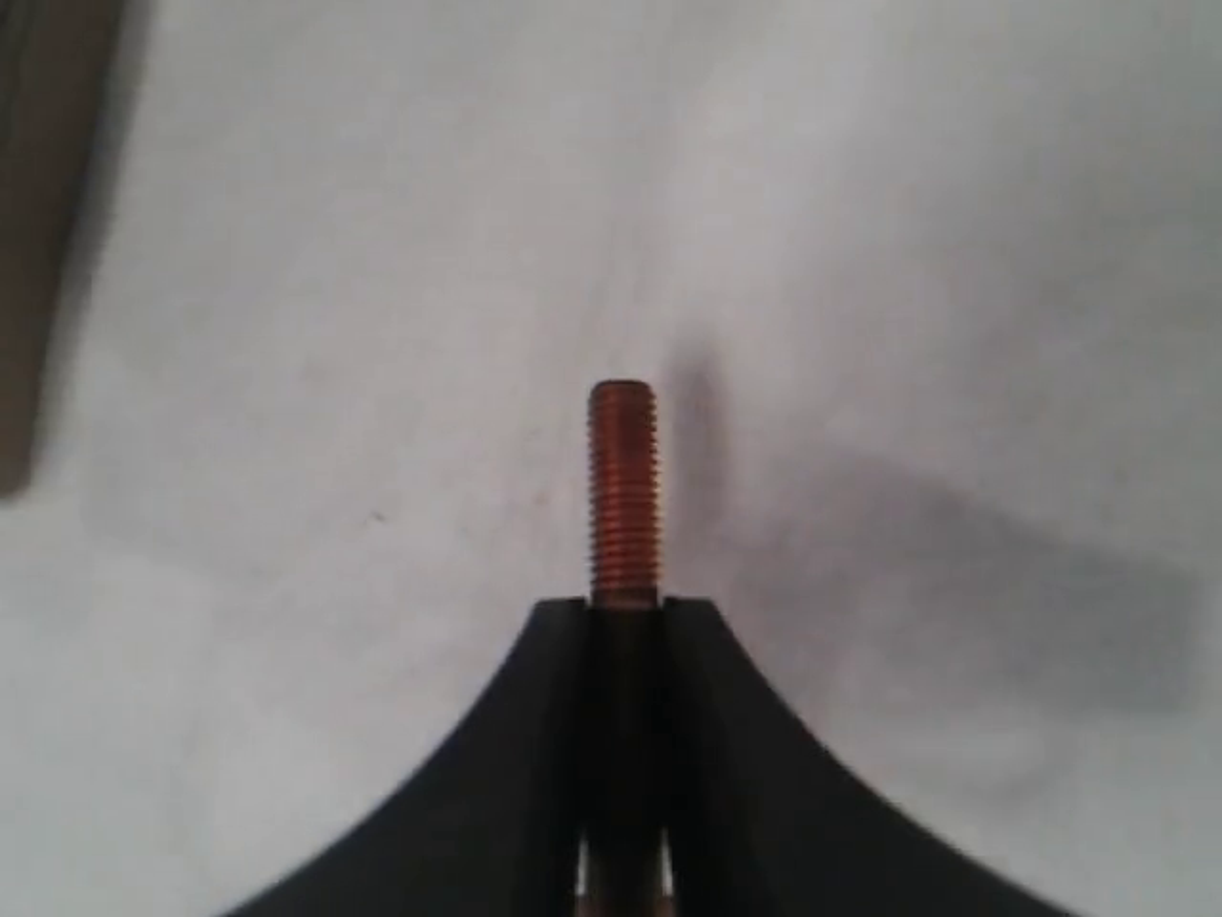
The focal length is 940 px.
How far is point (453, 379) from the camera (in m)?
0.175
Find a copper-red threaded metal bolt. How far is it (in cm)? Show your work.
Location: (623, 490)
Opposite edges: (623, 380), (626, 604)
Apparent size = √((626 - 623)² + (604 - 380)²) = 224 px
True size ≈ 2.9 cm
Distance = focal length · true size / apparent size = 940 · 2.9 / 224 = 12.2 cm
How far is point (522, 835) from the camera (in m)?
0.068
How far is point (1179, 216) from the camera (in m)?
0.141
